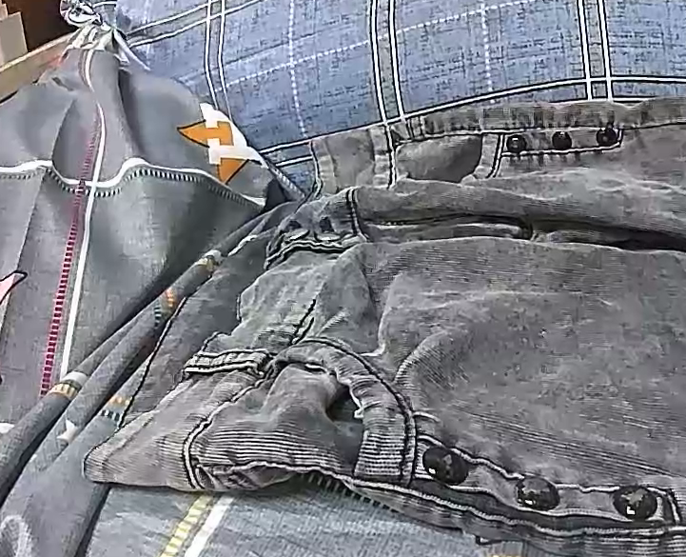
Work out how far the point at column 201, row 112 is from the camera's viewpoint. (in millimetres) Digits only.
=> 518
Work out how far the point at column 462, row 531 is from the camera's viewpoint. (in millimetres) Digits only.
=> 184
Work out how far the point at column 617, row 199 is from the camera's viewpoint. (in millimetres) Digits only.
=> 312
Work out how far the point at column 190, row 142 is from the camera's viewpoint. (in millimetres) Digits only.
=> 499
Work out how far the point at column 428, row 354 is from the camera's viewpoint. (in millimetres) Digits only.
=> 222
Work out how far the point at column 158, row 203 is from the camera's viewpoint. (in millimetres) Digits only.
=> 422
